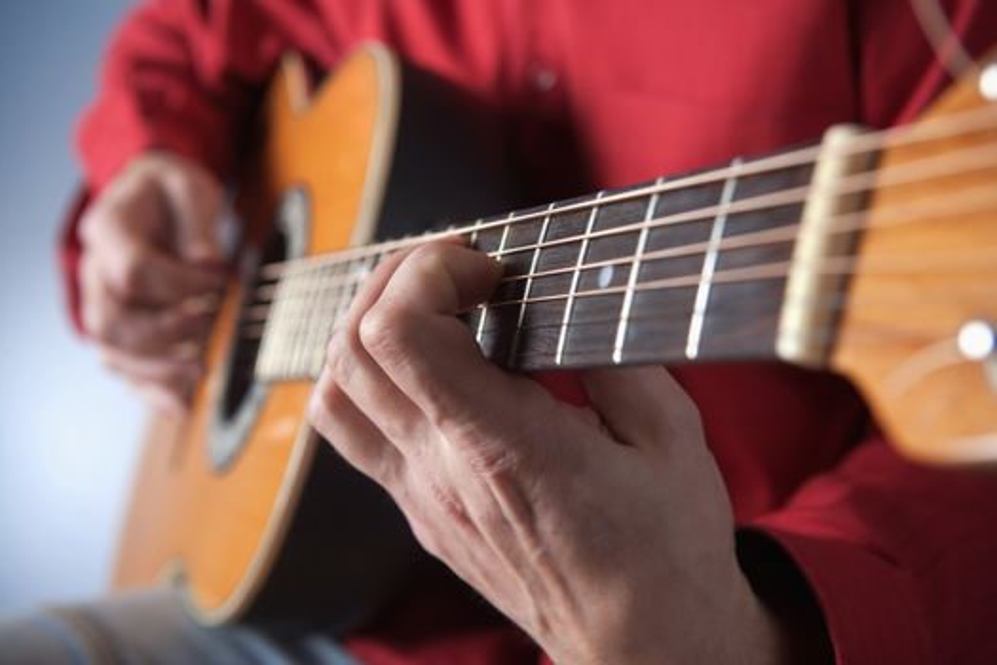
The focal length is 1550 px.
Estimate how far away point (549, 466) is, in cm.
41.0
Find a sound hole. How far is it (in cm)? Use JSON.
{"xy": [249, 333], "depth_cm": 64.7}
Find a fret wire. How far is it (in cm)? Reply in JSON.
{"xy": [711, 265], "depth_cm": 37.2}
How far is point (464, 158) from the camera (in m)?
0.594
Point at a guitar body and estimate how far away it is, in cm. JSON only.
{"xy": [253, 439], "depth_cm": 61.4}
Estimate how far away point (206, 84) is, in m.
0.781
